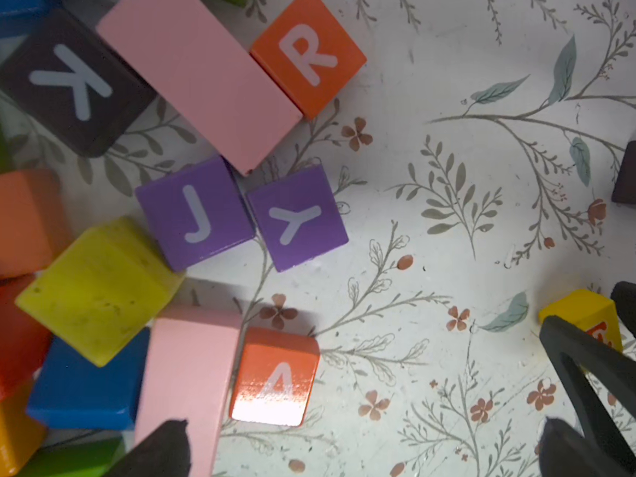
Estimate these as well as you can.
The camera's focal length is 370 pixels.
The fingertips lie closer to one of the pink block at (x=166, y=35) and the yellow block at (x=109, y=285): the yellow block.
